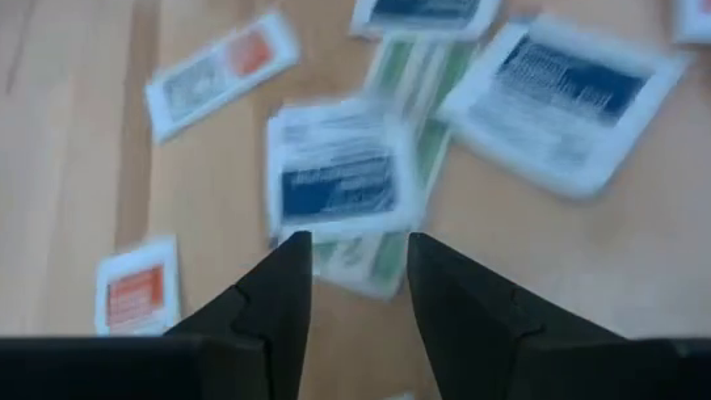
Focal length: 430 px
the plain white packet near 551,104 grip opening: 51 mm.
